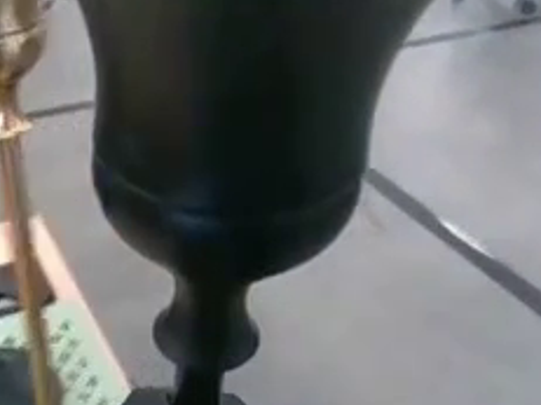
nearer the camera? the spot at <462, 375> or the spot at <425, 158>
That's the spot at <462, 375>.
How distant is the spot at <387, 202> from the spot at <490, 43>?
It's about 147 centimeters.
How far does the spot at <221, 87> lie from the point of view of this shot?
The depth is 7 centimeters.
What distance separates the spot at <221, 87> from the spot at <322, 392>?
Around 166 centimeters, point to point.
Give me the range from the camera to the spot at <387, 202>.
Depth: 237 centimeters.
Which sits in front relative to the camera, the spot at <76, 256> or the spot at <490, 43>?
The spot at <76, 256> is the nearer one.
How far does the spot at <322, 392> lie from the point of view of this shot?
Roughly 167 centimeters from the viewpoint.
